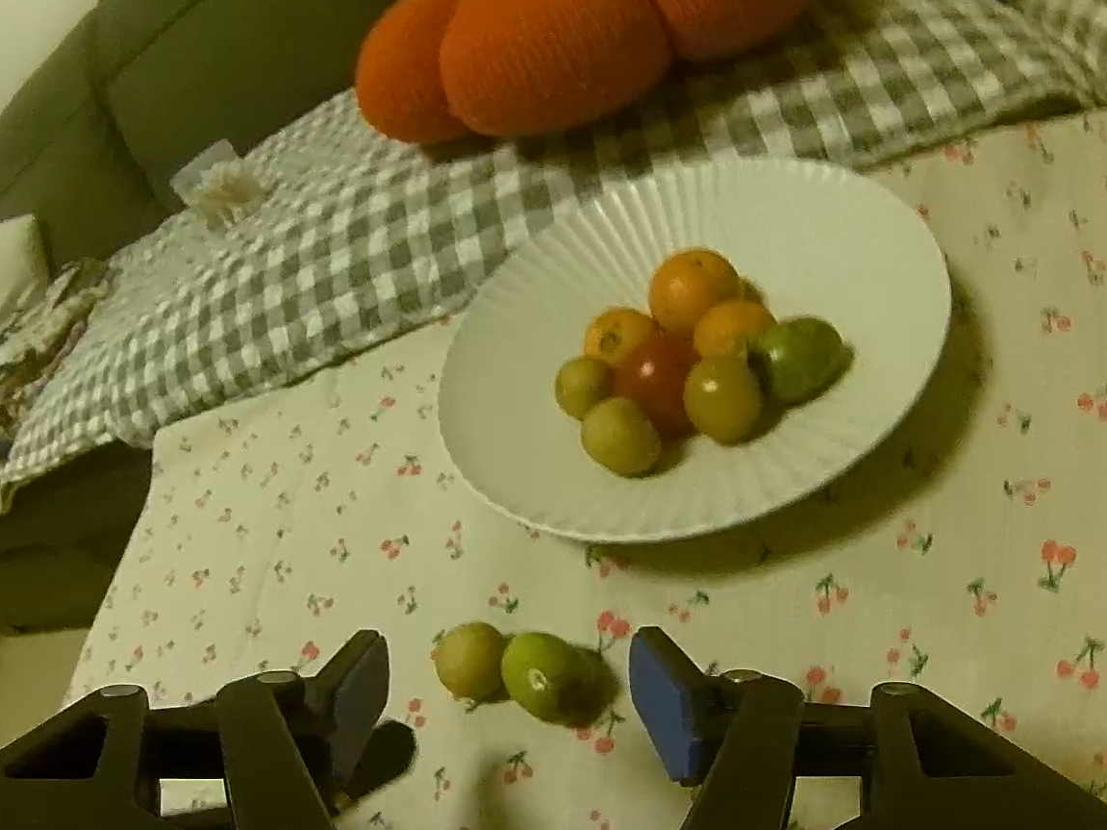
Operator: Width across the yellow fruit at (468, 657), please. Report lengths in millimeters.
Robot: around 24 millimeters
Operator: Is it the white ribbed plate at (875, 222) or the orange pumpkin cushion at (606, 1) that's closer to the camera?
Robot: the white ribbed plate
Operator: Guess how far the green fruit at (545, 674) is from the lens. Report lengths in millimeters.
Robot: around 220 millimeters
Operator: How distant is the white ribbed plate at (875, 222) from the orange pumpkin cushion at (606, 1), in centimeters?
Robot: around 17.6 centimeters
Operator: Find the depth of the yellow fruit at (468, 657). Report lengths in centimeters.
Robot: around 23.9 centimeters
